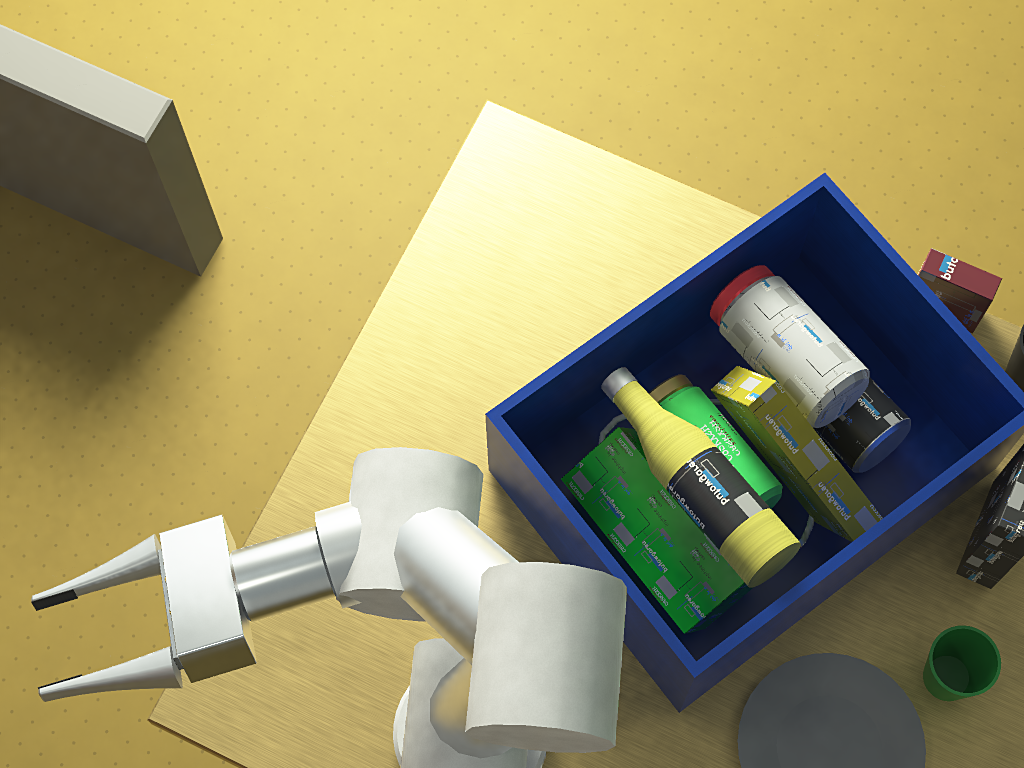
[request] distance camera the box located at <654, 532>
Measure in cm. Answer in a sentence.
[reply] The range from the camera to the box located at <654, 532> is 173 cm.
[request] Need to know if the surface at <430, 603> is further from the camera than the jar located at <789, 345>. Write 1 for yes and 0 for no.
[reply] 0
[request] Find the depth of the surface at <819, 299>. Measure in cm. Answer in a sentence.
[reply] From the lens, the surface at <819, 299> is about 189 cm away.
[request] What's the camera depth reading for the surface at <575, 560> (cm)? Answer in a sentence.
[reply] Judging by eye, the surface at <575, 560> is 173 cm from the camera.
